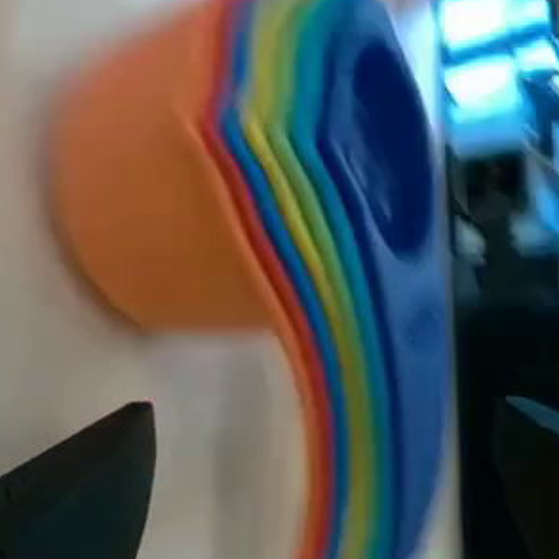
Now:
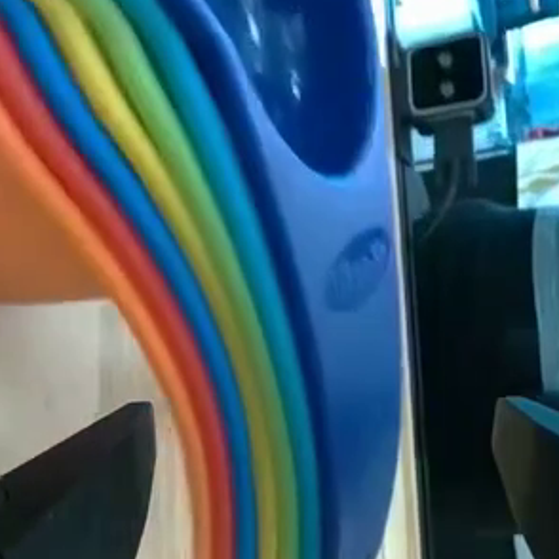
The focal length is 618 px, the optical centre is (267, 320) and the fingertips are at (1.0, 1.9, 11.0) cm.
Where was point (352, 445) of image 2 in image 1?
[416, 441]
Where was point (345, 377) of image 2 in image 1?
[414, 396]
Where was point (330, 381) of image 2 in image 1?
[405, 397]
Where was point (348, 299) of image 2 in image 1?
[419, 344]
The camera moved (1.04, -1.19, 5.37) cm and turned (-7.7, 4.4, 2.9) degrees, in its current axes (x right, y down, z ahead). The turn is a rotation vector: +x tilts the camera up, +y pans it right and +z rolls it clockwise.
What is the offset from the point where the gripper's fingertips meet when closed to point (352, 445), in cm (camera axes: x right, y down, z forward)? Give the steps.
Match in image 1: (416, 441)
Lens distortion: small
Corrected for the turn = (416, 441) rotated by (7.7, -4.4, -2.9) degrees = (368, 349)
Shift in y = 349 - 445 = -96 px
Pixels from centre = 349 - 320 = 29 px
Depth = (focal length * move down - pixels from centre * move ahead) / shift = (618 * (-1.19) - 29 * 5.37) / (-96) = (-735.42 - 155.73) / (-96) = -891.15 / (-96) = 9.3 cm
Right of the camera = (x - centre x) * depth / focal length = (352 - 267) * 9.3 / 618 = 1.3 cm
Down from the camera = (y - centre y) * depth / focal length = (445 - 320) * 9.3 / 618 = 1.9 cm
From the fingertips = (right, down, depth) - fingertips = (1.3, 1.9, 9.3) - (1.0, 1.9, 11.0) = (0.3, 0.0, -1.7) cm
Would closing now pinch that exact spot? yes
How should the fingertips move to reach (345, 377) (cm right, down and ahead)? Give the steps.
Match in image 1: (414, 396)
Lens distortion: small
Corrected for the turn = (414, 396) rotated by (7.7, -4.4, -2.9) degrees = (365, 306)
Shift in y = 306 - 377 = -71 px
Pixels from centre = 306 - 320 = -14 px
Depth = (focal length * move down - pixels from centre * move ahead) / shift = (618 * (-1.19) - (-14) * 5.37) / (-71) = (-735.42 - (-75.18)) / (-71) = -660.24 / (-71) = 9.3 cm
Right of the camera = (x - centre x) * depth / focal length = (345 - 267) * 9.3 / 618 = 1.2 cm
Down from the camera = (y - centre y) * depth / focal length = (377 - 320) * 9.3 / 618 = 0.9 cm
From the fingertips = (right, down, depth) - fingertips = (1.2, 0.9, 9.3) - (1.0, 1.9, 11.0) = (0.2, -1.0, -1.7) cm
Would closing now pinch that exact spot? maybe
